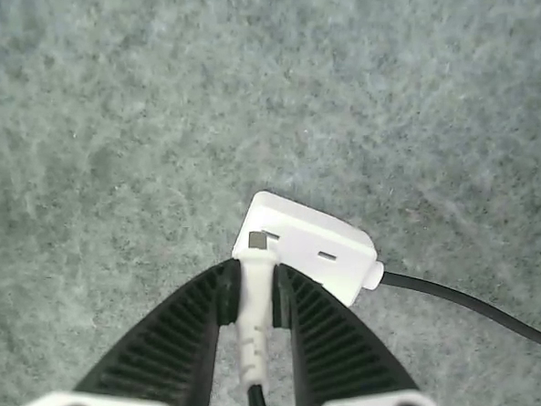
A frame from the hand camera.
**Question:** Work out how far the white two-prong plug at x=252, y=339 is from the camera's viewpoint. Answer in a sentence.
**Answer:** It's roughly 11.8cm from the lens.

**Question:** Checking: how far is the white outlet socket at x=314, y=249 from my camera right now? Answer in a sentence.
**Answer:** It's roughly 14.4cm from the lens.

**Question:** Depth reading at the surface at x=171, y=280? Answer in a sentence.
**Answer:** The surface at x=171, y=280 sits about 17.0cm away.

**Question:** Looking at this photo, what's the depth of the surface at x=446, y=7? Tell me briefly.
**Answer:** Somewhere near 14.3cm.

